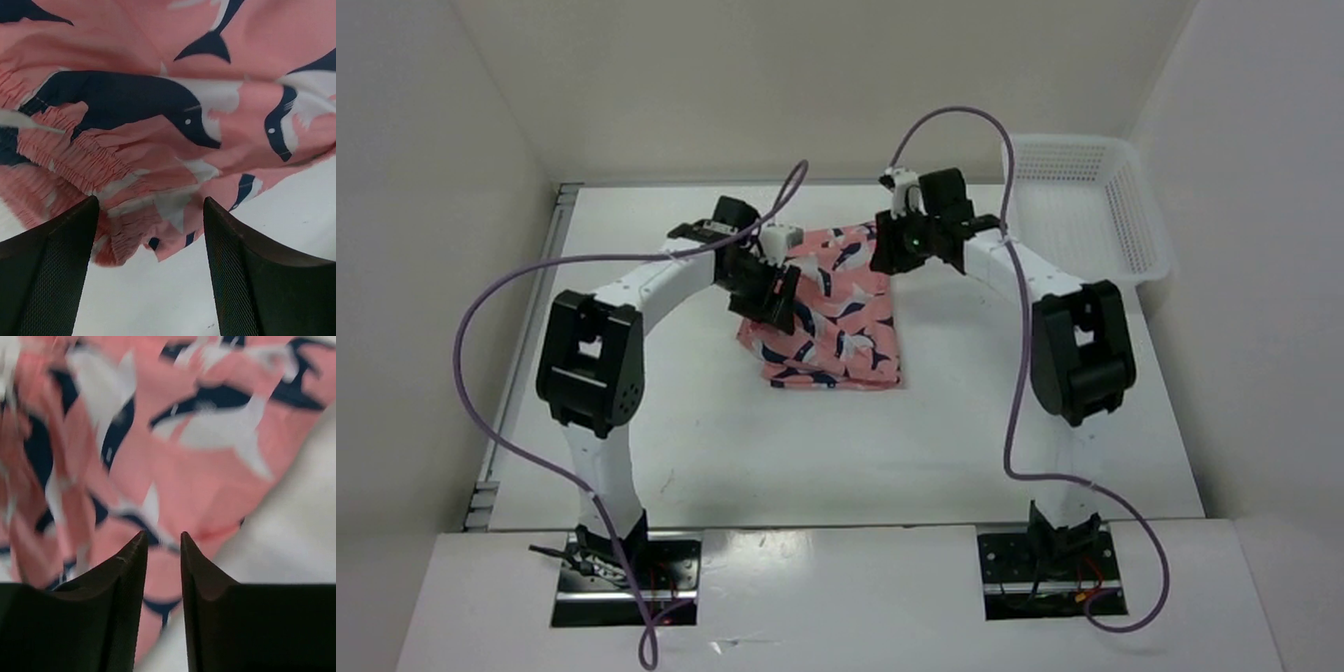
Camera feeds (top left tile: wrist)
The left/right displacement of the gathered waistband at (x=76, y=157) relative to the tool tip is 3.8 cm left.
